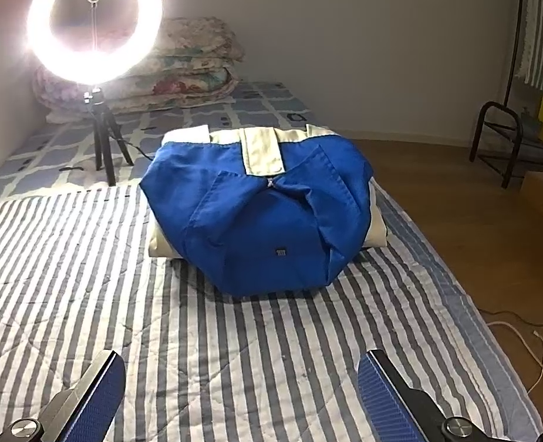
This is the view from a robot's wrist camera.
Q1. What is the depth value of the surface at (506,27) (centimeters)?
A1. around 151.5 centimeters

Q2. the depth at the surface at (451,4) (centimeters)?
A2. around 146.1 centimeters

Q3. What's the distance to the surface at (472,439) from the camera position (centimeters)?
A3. around 6.4 centimeters

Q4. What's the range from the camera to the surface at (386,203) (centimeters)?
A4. around 66.2 centimeters

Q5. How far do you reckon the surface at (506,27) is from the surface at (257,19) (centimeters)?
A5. around 140.7 centimeters

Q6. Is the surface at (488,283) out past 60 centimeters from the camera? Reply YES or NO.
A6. YES

